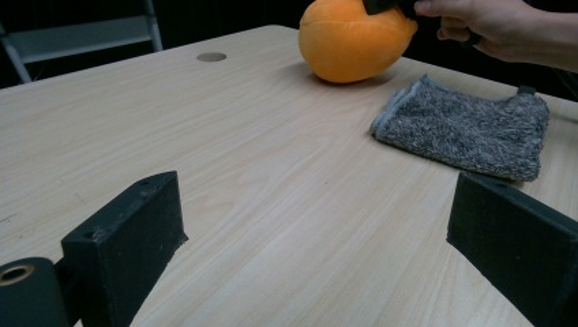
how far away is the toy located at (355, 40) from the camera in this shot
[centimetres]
Roughly 36.3 centimeters.

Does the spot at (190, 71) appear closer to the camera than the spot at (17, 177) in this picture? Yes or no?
No.

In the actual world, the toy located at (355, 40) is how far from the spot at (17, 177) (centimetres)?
Roughly 37.0 centimeters.

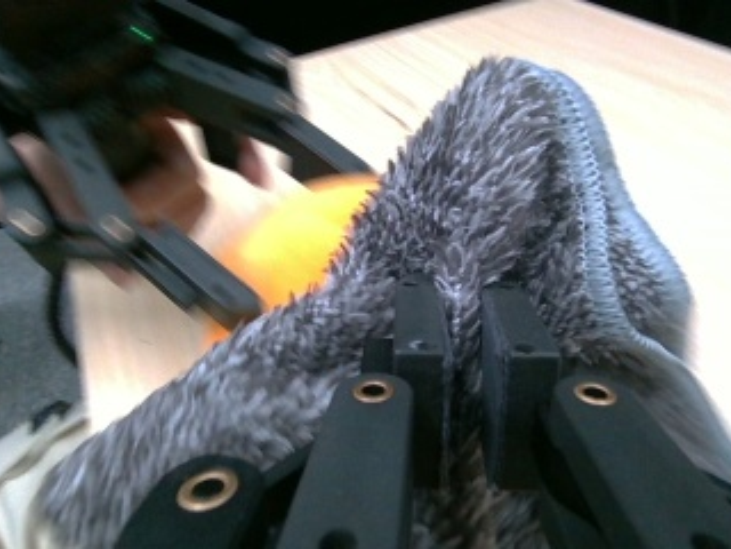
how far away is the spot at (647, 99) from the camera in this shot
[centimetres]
Roughly 40.2 centimeters.

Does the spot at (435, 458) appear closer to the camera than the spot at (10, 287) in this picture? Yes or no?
Yes.

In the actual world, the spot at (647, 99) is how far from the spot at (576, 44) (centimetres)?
Roughly 13.3 centimeters.

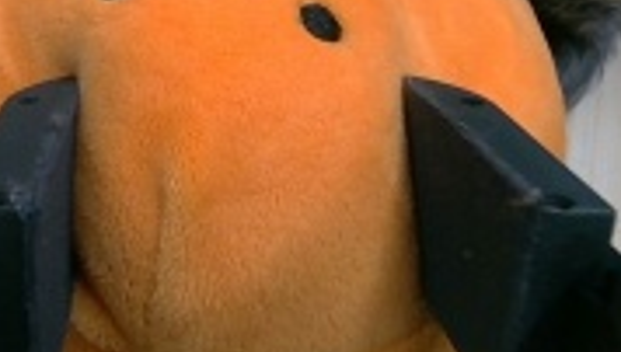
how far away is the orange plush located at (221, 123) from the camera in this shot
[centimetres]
Roughly 8.4 centimeters.

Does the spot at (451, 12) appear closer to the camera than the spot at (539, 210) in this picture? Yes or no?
No.

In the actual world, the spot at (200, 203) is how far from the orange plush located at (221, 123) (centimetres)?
Roughly 0.9 centimeters.

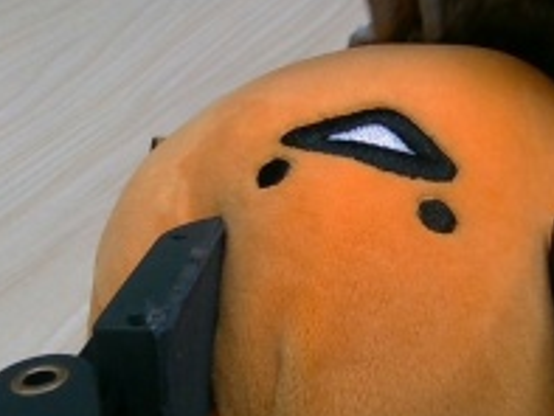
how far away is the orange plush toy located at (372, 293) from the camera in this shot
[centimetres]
Roughly 8.3 centimeters.

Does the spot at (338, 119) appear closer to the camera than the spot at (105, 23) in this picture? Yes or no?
Yes.

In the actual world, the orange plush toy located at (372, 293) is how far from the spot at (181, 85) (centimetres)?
Roughly 25.8 centimeters.

